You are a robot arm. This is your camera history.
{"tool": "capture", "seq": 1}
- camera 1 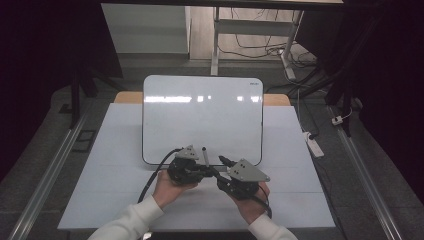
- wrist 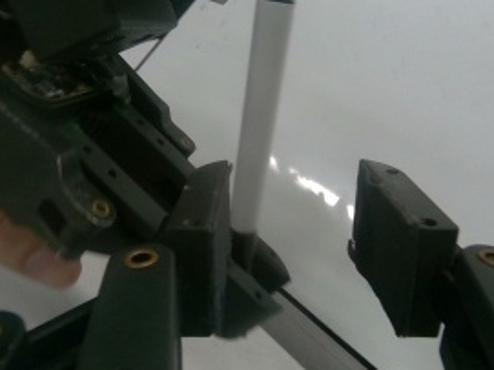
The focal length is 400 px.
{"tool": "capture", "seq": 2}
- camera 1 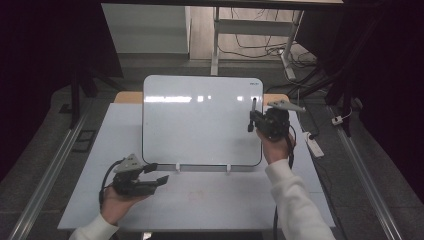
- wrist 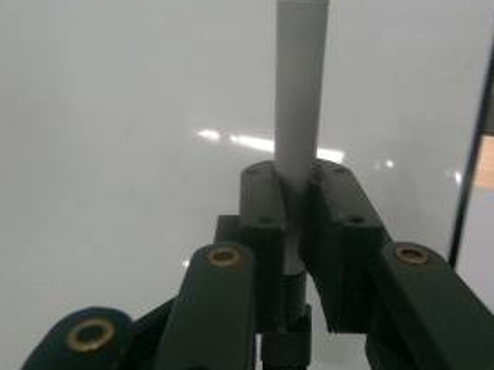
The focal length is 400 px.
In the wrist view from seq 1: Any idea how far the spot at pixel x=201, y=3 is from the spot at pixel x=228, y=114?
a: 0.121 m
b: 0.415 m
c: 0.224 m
a
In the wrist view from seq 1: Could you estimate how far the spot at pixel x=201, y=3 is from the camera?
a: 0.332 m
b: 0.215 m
a
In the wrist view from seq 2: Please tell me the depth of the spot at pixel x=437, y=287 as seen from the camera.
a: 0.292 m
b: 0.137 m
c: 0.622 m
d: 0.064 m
d
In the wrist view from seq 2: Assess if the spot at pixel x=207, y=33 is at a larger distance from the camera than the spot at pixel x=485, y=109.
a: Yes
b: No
a
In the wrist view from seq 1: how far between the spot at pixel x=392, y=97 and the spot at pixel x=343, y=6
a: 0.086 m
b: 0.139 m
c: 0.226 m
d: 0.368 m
a
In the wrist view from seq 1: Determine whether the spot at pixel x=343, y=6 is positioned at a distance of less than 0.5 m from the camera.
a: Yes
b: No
a
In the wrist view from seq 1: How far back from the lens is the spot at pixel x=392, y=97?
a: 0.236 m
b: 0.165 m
a
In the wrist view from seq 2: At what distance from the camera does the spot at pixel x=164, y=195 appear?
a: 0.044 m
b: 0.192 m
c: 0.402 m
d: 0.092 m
b
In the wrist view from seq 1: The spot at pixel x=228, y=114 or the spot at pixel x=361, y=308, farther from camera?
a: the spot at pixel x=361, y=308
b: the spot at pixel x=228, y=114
b
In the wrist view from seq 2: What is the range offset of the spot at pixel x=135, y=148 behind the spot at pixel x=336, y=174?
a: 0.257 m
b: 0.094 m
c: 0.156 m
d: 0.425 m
b
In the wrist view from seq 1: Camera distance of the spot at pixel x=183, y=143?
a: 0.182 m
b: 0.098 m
a
